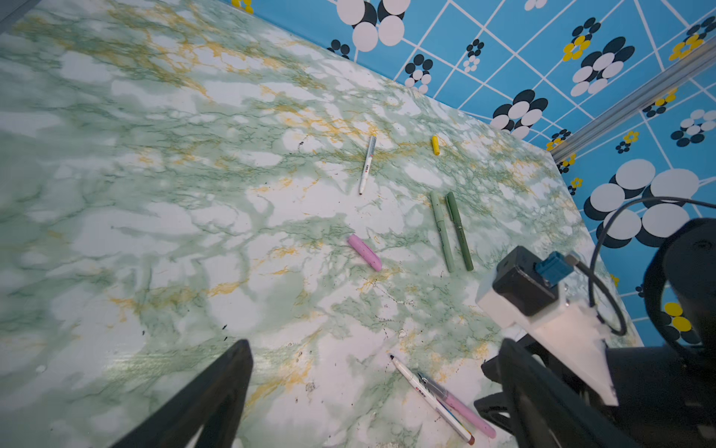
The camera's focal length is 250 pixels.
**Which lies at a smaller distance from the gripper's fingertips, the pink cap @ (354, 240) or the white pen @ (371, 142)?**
The pink cap

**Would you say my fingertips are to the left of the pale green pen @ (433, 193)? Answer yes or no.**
Yes

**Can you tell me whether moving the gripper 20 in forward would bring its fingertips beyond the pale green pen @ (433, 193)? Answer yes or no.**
Yes

